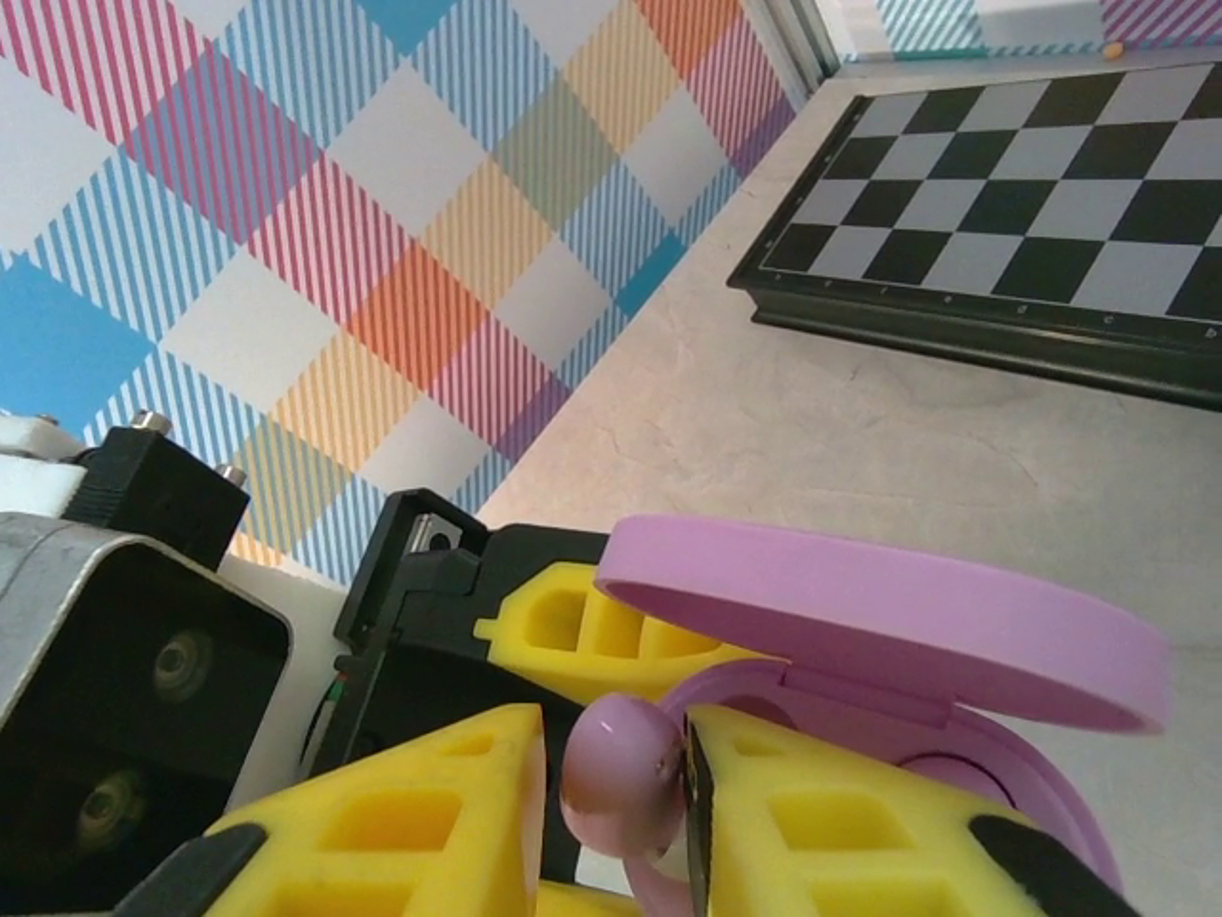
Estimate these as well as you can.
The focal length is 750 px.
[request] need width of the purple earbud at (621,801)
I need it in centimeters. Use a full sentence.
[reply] For the purple earbud at (621,801), the width is 1.4 centimeters.
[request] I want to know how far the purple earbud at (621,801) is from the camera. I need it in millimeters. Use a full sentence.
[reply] The distance from the camera to the purple earbud at (621,801) is 86 millimeters.
